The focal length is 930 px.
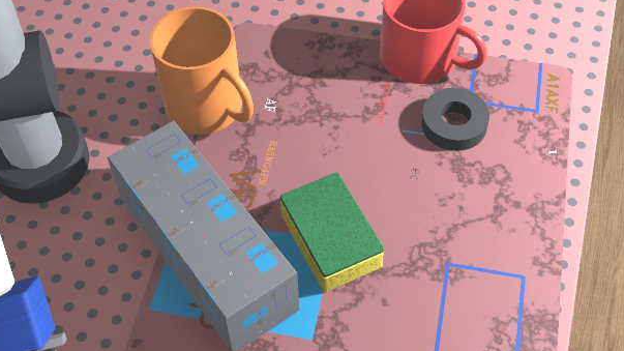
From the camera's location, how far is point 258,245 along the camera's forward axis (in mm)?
824

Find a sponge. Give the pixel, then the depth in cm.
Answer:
(331,232), 87.5 cm

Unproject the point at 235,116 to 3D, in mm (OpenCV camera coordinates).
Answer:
(-79, -61, 964)

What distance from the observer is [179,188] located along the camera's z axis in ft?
2.816

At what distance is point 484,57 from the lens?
979 millimetres

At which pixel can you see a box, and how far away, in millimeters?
[206, 236], 830 millimeters

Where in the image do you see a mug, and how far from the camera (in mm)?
[203,86], 923 mm

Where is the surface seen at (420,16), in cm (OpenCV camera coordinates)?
(12.3, -18.0, 105.1)

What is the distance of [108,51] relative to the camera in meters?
1.059

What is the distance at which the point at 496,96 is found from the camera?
1010 mm

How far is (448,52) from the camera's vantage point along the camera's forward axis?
3.259 feet

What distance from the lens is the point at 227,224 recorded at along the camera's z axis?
32.93 inches

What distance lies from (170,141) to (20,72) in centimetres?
15.2

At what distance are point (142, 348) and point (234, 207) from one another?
0.503ft

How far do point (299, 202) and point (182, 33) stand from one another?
22.6 centimetres

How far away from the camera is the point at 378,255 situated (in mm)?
870

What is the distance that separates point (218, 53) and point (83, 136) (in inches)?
6.59
